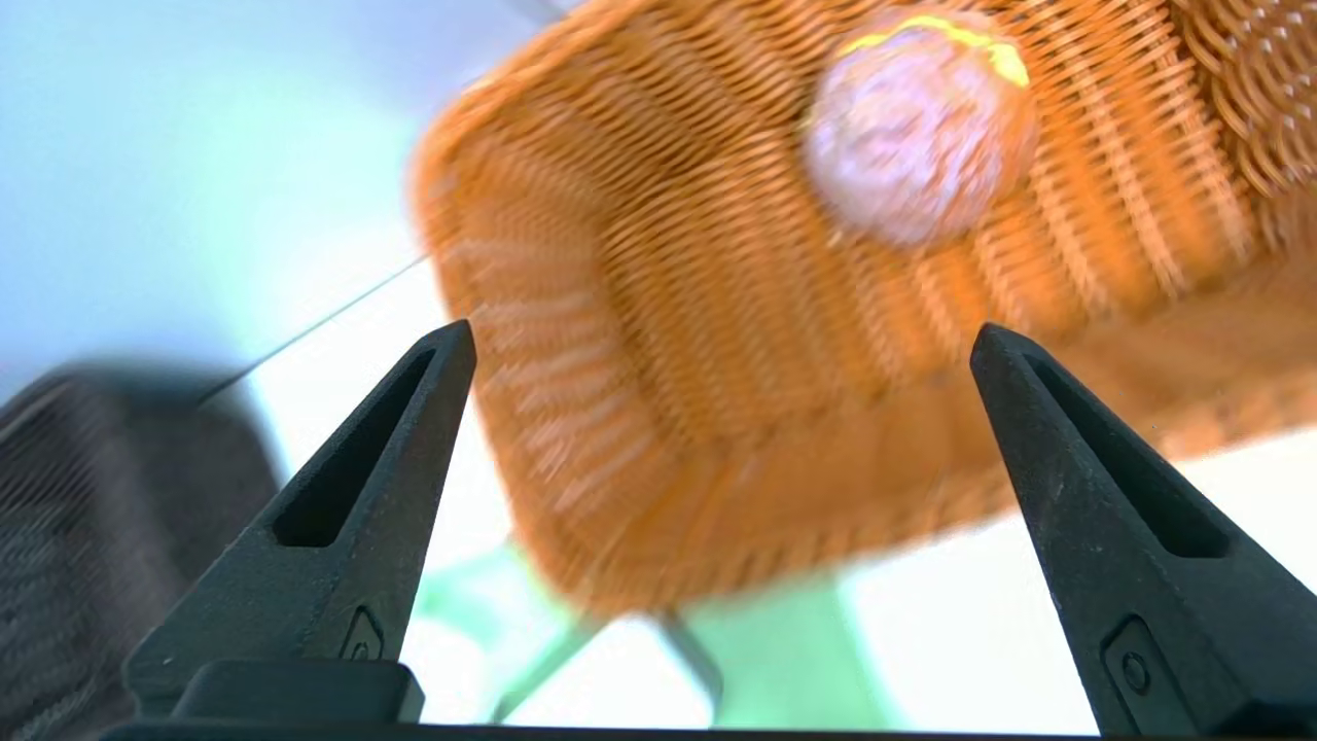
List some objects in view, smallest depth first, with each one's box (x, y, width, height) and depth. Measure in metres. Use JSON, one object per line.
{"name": "plastic-wrapped round food", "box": [804, 4, 234, 244], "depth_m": 0.215}
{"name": "brown wicker basket", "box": [417, 0, 900, 613], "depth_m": 0.303}

